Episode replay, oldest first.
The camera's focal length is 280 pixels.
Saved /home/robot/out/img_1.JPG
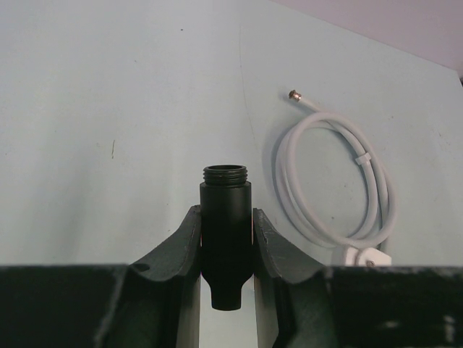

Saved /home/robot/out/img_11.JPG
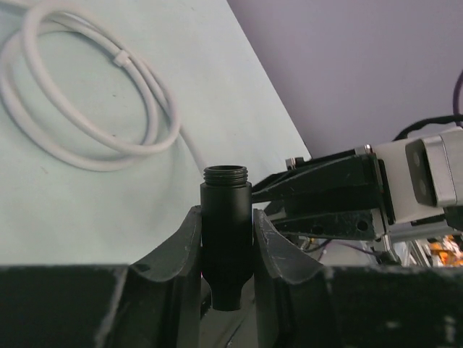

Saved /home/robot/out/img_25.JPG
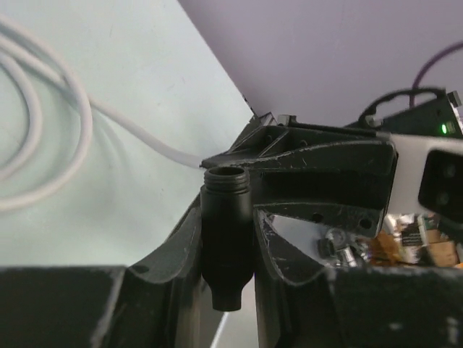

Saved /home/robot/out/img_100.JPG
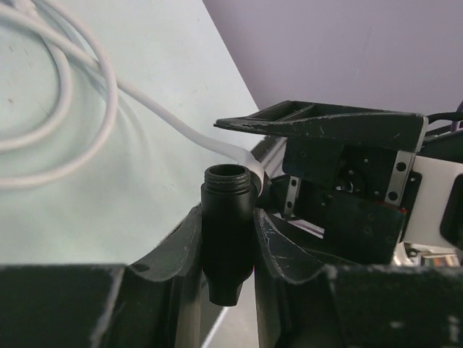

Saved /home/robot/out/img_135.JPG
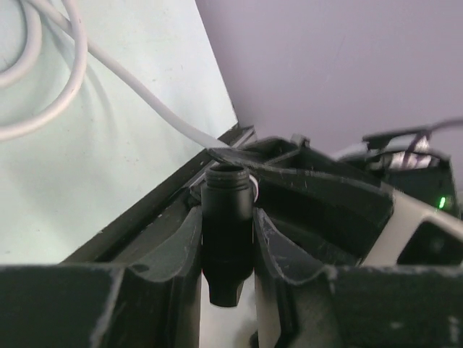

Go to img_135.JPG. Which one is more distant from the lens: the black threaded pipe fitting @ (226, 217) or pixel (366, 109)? That would be pixel (366, 109).
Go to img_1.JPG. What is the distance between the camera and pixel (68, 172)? Approximately 319 millimetres.
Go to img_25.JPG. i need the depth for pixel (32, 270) Roughly 38 millimetres.
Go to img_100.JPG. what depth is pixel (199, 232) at Around 116 millimetres.
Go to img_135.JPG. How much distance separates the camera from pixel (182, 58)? About 603 millimetres from the camera.
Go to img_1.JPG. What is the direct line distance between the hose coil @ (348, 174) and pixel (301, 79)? approx 197 millimetres
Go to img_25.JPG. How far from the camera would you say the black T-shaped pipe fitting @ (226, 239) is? That's 125 millimetres.
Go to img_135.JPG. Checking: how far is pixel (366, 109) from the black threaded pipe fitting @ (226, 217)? I'd say 697 millimetres.
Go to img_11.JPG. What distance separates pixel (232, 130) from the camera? Its depth is about 602 millimetres.
